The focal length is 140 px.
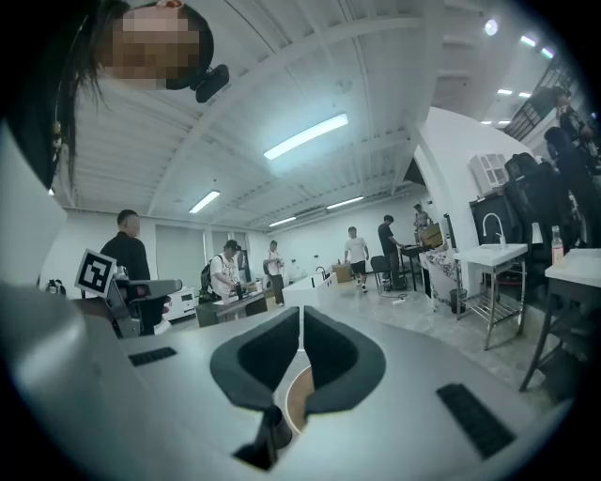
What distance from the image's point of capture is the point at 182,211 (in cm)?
315.4

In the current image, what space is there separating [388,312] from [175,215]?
519.2cm

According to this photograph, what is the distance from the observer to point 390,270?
2893 mm

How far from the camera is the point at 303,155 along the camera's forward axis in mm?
2307

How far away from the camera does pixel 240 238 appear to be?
5.063 metres

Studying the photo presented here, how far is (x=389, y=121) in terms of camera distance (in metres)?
1.621

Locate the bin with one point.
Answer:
(272, 428)

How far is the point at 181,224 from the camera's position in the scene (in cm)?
331.4

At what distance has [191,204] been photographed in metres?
2.959

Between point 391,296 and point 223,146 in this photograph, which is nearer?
point 223,146

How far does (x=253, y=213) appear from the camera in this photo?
4.496 metres

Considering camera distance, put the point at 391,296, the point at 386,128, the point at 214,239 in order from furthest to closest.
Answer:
the point at 214,239 → the point at 391,296 → the point at 386,128

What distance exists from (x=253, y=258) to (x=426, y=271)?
4972mm

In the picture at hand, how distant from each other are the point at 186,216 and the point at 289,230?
11.846 ft

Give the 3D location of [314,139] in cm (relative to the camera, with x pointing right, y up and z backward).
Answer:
(24.4, 155.1, -196.0)

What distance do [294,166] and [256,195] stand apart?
1.118 metres

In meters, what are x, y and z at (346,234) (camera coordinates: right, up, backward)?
(1.638, 0.122, -4.743)

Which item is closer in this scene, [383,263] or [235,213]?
[383,263]
